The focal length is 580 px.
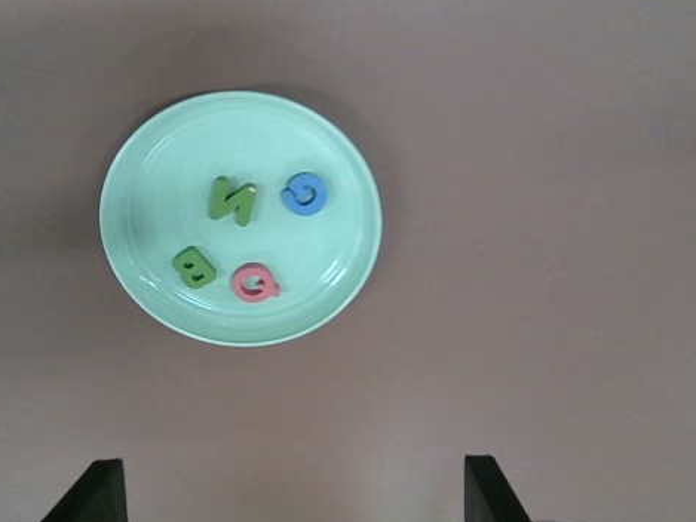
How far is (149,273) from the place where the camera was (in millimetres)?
430

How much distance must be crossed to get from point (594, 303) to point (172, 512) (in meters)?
0.445

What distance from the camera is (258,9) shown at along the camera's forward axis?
36.5cm

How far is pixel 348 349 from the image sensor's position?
19.42 inches

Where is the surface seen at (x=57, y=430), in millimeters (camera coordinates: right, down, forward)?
(-260, 152, 504)

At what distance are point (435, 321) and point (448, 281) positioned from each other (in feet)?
0.129

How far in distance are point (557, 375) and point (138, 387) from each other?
374mm

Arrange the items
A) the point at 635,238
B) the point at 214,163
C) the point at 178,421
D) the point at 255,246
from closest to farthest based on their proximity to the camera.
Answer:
1. the point at 214,163
2. the point at 255,246
3. the point at 635,238
4. the point at 178,421

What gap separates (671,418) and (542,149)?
12.84 inches

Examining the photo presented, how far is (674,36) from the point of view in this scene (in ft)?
1.307

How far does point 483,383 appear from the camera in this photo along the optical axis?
525 mm

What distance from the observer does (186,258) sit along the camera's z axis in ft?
1.403

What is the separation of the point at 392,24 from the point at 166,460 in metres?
0.425

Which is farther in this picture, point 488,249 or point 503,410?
point 503,410

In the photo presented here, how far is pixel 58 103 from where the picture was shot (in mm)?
378

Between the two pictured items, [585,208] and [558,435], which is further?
[558,435]

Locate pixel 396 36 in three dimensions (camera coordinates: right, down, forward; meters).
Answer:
(0.032, -0.149, 0.381)

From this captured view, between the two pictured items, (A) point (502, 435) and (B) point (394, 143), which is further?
(A) point (502, 435)

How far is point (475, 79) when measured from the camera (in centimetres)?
39.9

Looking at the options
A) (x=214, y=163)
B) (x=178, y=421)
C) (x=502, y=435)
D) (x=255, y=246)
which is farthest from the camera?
(x=502, y=435)

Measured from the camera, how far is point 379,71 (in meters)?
0.391

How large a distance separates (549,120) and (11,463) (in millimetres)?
548

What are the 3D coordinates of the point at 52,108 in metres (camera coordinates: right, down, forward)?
(-0.199, -0.103, 0.380)
